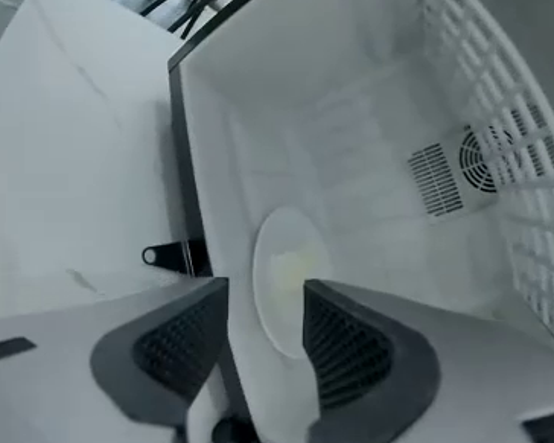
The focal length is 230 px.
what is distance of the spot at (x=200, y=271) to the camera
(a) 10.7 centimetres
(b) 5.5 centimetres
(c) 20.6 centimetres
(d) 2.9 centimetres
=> c
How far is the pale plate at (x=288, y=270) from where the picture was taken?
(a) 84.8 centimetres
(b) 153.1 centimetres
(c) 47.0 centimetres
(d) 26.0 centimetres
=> d
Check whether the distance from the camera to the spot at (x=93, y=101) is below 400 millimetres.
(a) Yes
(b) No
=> a
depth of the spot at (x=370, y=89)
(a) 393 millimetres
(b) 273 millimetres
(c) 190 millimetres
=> b
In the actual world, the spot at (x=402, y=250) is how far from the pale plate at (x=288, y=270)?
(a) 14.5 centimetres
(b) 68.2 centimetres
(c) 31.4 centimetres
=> a
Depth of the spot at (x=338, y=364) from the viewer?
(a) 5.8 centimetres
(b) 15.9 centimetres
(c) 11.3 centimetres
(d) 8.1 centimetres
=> d
